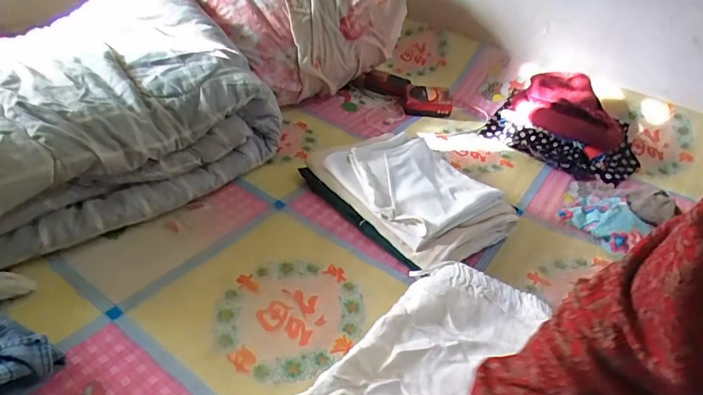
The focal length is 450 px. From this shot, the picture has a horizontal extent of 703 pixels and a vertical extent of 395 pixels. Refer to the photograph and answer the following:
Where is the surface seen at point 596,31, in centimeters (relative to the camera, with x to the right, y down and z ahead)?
(64.9, -44.0, 120.3)

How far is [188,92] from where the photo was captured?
29.48 inches

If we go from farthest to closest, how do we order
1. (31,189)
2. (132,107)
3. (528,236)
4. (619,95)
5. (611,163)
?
(619,95) → (611,163) → (528,236) → (132,107) → (31,189)

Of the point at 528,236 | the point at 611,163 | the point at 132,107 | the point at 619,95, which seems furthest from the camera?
the point at 619,95

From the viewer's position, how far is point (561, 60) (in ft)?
4.000

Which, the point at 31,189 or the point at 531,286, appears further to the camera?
the point at 531,286

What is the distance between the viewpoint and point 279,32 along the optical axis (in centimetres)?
98.6

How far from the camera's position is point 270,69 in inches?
38.62

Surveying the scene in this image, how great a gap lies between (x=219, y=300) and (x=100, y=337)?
146 millimetres

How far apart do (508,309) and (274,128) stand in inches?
21.07

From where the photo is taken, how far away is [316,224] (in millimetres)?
761

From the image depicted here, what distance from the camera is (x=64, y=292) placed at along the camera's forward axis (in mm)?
604

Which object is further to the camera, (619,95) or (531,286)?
(619,95)

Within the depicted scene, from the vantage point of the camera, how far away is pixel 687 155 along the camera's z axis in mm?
1088

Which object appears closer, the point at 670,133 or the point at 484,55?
the point at 670,133

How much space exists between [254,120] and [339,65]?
37.1 cm

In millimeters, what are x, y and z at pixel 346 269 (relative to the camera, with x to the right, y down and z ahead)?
(-7, 109, 690)

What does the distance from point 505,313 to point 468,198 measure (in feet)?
0.688

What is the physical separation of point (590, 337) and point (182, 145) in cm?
63.4

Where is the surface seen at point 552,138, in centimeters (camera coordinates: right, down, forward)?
(45.3, -13.2, 102.4)

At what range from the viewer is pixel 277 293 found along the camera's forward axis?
0.642 meters

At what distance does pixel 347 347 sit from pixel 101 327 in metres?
0.307

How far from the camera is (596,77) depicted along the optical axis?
1209mm
